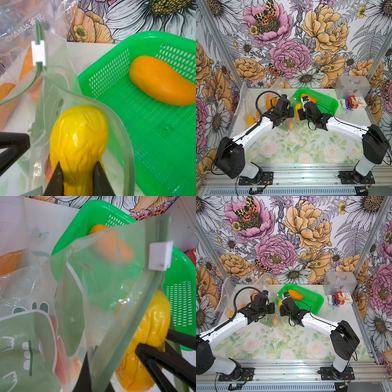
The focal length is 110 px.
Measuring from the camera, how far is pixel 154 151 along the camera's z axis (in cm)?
24.6

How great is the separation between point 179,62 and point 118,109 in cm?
15.8

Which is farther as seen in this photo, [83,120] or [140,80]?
[140,80]

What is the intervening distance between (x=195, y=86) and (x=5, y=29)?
37.6 centimetres

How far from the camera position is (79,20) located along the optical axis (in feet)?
1.30

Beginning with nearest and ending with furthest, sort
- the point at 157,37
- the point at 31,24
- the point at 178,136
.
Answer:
the point at 31,24 < the point at 178,136 < the point at 157,37

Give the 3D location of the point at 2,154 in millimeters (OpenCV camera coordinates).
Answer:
(-91, 50, 87)

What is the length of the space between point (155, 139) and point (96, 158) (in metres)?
0.22

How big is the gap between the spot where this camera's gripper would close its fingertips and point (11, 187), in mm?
268

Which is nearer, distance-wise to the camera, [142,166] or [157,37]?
[142,166]

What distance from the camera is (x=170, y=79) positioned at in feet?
0.84

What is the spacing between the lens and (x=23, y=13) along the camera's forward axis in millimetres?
185

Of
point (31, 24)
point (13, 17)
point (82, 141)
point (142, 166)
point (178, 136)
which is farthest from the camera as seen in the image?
point (178, 136)

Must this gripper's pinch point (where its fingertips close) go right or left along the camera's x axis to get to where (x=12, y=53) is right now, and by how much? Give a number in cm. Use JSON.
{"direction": "left", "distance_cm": 15.8}

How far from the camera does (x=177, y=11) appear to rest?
0.33 m

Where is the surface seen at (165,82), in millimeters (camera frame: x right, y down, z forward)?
(133, -29, 257)

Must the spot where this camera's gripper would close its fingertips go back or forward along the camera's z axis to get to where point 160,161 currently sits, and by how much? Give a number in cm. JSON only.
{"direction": "forward", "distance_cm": 14.6}

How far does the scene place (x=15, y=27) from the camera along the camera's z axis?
181mm

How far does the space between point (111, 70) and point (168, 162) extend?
0.699ft

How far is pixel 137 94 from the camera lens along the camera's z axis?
1.025ft

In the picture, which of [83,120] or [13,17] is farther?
[13,17]

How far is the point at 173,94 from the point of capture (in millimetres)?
256

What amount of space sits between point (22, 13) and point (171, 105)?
36.1cm

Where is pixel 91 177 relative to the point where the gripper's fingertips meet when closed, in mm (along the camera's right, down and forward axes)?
(12, -1, -14)

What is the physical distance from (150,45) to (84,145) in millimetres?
292

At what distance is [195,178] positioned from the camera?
223mm

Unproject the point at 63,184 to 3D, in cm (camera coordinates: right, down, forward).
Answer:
(-2.4, 5.6, 7.1)
